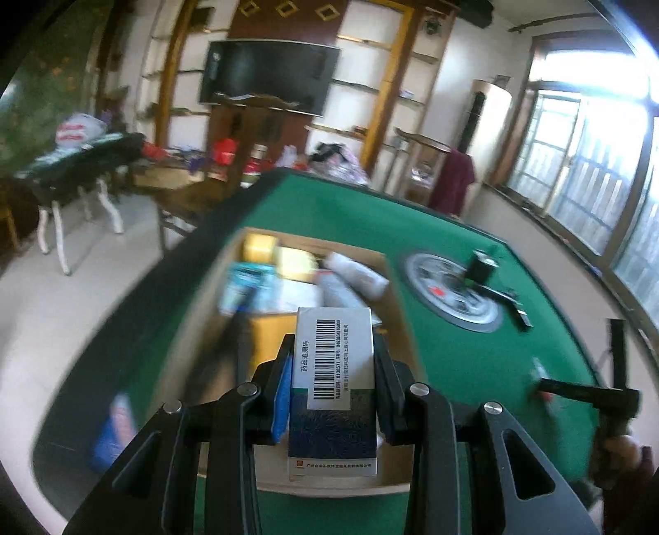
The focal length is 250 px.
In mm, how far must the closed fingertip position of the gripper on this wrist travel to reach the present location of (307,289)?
139

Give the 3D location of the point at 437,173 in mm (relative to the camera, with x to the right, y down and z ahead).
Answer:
(610, -609, 1262)

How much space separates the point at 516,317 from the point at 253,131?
3.345 feet

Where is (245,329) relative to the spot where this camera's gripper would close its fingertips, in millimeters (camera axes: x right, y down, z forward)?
(-73, 8, 77)

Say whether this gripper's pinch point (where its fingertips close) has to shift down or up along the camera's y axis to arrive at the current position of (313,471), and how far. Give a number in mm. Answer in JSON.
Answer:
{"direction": "down", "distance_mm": 35}

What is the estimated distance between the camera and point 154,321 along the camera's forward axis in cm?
20.8

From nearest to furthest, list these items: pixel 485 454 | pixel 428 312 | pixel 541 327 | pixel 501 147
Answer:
1. pixel 485 454
2. pixel 428 312
3. pixel 541 327
4. pixel 501 147

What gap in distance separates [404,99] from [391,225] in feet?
6.25

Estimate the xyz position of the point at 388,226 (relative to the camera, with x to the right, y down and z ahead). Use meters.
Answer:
(0.128, -0.119, 0.546)

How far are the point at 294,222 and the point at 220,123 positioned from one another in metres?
2.24

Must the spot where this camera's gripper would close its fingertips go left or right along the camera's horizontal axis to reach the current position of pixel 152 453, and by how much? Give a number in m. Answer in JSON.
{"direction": "left", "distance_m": 0.050}

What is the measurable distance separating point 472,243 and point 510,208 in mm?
1379

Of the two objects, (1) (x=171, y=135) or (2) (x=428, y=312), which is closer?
(2) (x=428, y=312)

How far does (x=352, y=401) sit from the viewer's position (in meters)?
0.09

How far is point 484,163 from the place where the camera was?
1670mm

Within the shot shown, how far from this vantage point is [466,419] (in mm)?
62

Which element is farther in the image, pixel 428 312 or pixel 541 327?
pixel 541 327

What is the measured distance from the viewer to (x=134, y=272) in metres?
1.13

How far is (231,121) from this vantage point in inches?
74.89

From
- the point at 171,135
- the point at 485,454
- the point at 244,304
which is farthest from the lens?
the point at 171,135

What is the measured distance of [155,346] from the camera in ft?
0.64

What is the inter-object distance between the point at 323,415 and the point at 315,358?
0.02 m

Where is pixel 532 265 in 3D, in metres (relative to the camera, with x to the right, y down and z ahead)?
(1.304, -0.096, 1.250)

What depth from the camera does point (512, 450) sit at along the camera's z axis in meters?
0.04

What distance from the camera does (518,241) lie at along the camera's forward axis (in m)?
1.41

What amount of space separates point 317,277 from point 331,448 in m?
0.22
